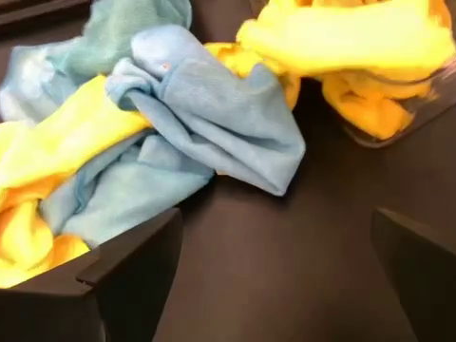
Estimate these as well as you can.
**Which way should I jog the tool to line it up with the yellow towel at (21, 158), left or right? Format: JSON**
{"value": "left"}

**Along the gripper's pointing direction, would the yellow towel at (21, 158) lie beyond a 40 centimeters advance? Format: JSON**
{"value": false}

